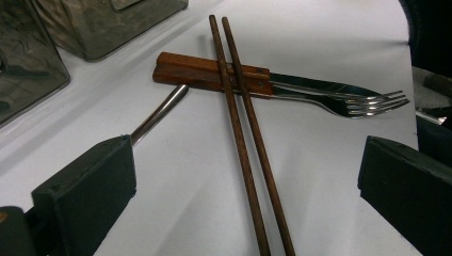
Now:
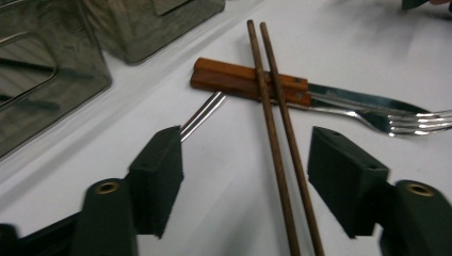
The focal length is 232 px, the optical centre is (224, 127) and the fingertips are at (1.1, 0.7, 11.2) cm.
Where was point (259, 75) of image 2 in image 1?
[222, 66]
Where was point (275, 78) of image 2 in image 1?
[237, 69]
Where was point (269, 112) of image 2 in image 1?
[232, 101]
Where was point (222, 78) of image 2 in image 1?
[185, 71]
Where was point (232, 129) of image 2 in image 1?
[197, 119]
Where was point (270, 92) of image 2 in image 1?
[233, 82]
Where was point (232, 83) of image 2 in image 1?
[196, 75]
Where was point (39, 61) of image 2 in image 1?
out of view
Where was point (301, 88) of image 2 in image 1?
[263, 77]
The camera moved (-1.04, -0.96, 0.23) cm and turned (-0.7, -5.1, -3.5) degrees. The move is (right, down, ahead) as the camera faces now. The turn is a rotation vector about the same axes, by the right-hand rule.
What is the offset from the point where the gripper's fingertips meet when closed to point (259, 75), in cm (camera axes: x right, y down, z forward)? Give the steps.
Match in image 1: (222, 66)
Lens distortion: small, but there's too little parallax to triangulate reliably
Estimated depth ~ 18.7 cm
Right of the camera = (x - centre x) * depth / focal length = (259 - 224) * 18.7 / 232 = 2.8 cm
Down from the camera = (y - centre y) * depth / focal length = (75 - 127) * 18.7 / 232 = -4.2 cm
Offset = (right, down, depth) - fingertips = (2.8, -4.2, 18.7) - (1.1, 0.7, 11.2) = (1.7, -4.9, 7.5) cm
Would closing now pinch that exact spot? no
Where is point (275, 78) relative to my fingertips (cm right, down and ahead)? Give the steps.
Match in image 1: (237, 69)
Lens distortion: small
Without the rotation = (237, 69) rotated by (0.7, 5.1, 3.5) degrees = (262, 67)
Shift in x = 262 - 275 = -13 px
Pixels from centre = 262 - 224 = 38 px
Depth = (focal length * move right - pixels from centre * move ahead) / shift = (232 * (-1.04) - 38 * 0.23) / (-13) = (-241.28 - 8.74) / (-13) = -250.02 / (-13) = 19.2 cm
Right of the camera = (x - centre x) * depth / focal length = (275 - 224) * 19.2 / 232 = 4.2 cm
Down from the camera = (y - centre y) * depth / focal length = (78 - 127) * 19.2 / 232 = -4.1 cm
Offset = (right, down, depth) - fingertips = (4.2, -4.1, 19.2) - (1.1, 0.7, 11.2) = (3.1, -4.8, 8.0) cm
Would closing now pinch that exact spot? no
